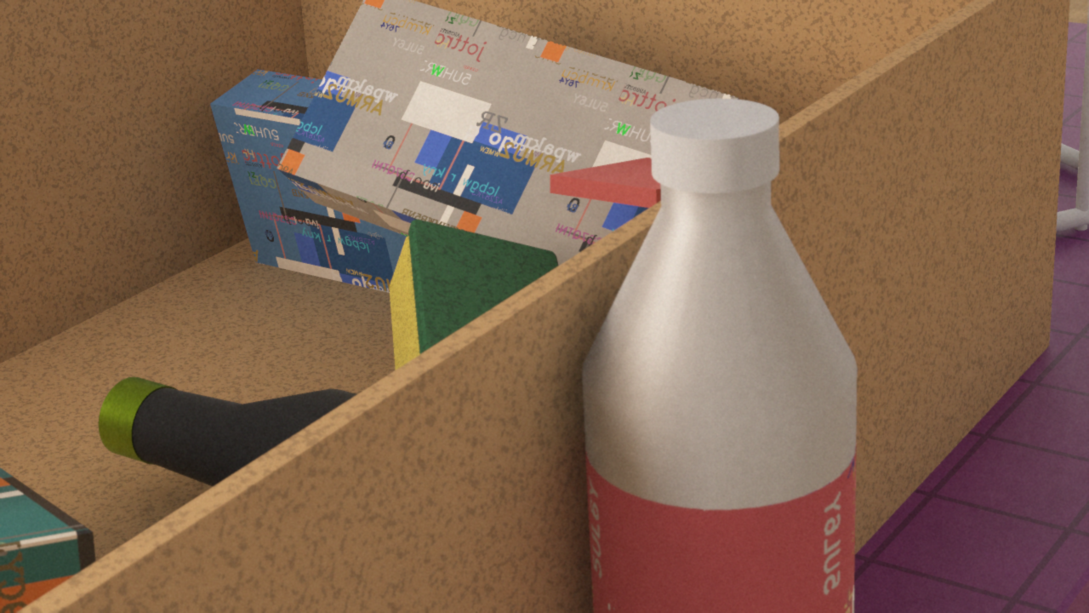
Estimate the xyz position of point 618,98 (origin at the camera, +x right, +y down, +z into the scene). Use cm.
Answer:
(2.9, -8.1, 75.1)

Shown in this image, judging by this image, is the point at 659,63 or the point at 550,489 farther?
the point at 659,63

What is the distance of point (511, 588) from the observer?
47.8 centimetres

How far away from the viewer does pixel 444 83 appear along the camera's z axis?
0.781 m

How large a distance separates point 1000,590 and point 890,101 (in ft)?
0.552

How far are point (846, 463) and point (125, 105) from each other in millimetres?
509

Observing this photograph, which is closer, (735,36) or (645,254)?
(645,254)

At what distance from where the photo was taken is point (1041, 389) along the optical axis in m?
0.777

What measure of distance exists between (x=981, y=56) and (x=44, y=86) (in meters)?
0.405

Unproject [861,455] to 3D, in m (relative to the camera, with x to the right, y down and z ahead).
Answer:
(0.109, 0.051, 0.658)

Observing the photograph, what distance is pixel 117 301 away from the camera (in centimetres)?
90.0

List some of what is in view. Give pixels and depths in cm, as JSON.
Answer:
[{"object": "box", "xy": [472, 128], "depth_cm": 76.9}]

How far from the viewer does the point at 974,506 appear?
2.282 feet

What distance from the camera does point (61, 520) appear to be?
0.499 metres

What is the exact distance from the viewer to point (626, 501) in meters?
0.463

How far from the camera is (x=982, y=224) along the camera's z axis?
0.716 m

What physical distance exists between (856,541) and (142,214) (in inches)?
15.71
